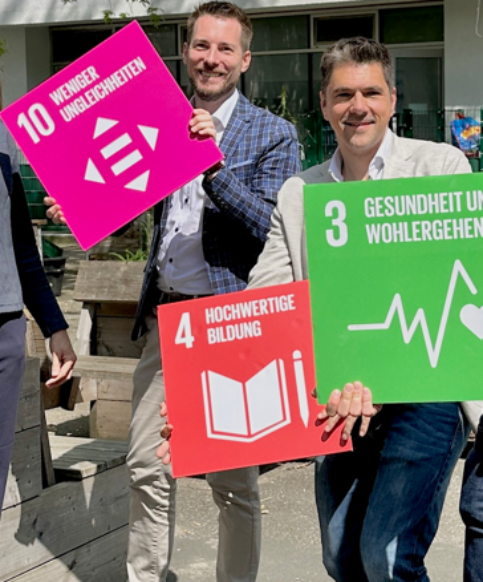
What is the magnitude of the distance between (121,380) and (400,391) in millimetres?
4256

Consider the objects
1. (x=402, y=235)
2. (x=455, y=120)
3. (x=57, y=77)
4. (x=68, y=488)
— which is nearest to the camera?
(x=402, y=235)

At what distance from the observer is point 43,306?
4077 mm

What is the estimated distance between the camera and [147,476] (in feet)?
14.0

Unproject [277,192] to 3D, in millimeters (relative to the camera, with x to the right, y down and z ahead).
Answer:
(118, -321, 3956)

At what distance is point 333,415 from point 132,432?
1476 mm

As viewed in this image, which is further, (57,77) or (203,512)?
(203,512)

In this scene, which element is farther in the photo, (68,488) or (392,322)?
(68,488)

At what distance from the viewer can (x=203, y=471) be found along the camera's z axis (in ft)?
10.7

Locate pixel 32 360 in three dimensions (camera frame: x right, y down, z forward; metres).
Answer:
(-0.76, 0.25, 4.50)

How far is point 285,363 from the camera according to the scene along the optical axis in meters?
3.18

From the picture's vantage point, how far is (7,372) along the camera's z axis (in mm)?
3818

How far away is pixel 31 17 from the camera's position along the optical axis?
19493 millimetres

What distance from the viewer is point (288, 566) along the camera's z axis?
5.26 meters

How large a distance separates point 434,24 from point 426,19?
0.48ft

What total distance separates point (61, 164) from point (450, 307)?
154 cm

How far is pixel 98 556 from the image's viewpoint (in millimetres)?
4848

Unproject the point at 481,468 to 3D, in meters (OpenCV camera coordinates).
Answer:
(0.54, 0.40, 2.82)

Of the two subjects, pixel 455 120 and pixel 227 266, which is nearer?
pixel 227 266

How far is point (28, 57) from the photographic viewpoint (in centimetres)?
2071

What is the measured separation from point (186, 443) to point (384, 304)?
0.73 m

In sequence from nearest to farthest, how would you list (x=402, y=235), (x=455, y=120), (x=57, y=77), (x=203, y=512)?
(x=402, y=235), (x=57, y=77), (x=203, y=512), (x=455, y=120)

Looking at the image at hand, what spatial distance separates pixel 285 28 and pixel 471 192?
1680cm
